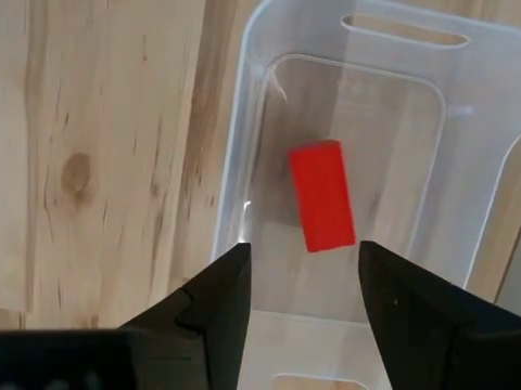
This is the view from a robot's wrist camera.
<question>How far ahead of the fingertips is the red block at column 316, row 160, measured along the gripper's pointing direction?</question>
<answer>about 9.1 cm</answer>
<question>How far must the arm move sideways so the gripper is aligned with the red block at column 316, row 160?</question>
<answer>right 1.1 cm</answer>
